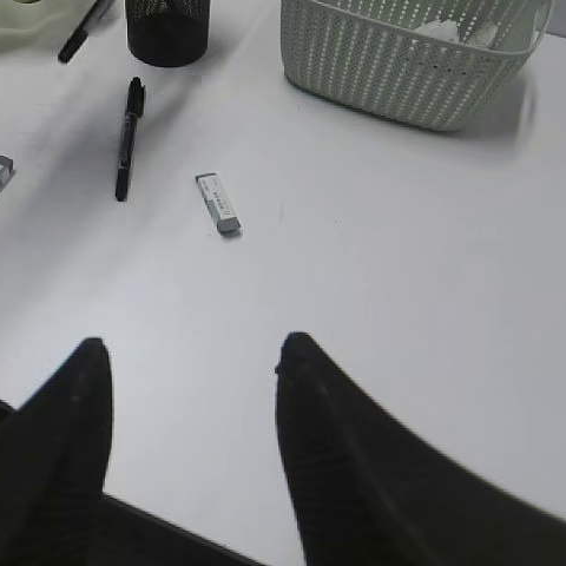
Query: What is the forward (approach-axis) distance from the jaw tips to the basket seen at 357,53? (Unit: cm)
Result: Around 36.6 centimetres to go.
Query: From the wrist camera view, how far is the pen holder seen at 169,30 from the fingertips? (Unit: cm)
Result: approx 42.6 centimetres
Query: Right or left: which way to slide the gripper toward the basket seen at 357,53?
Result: Easy: right.
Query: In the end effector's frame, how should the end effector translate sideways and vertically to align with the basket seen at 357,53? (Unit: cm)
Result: Move the gripper 12.8 centimetres right and 3.4 centimetres up.
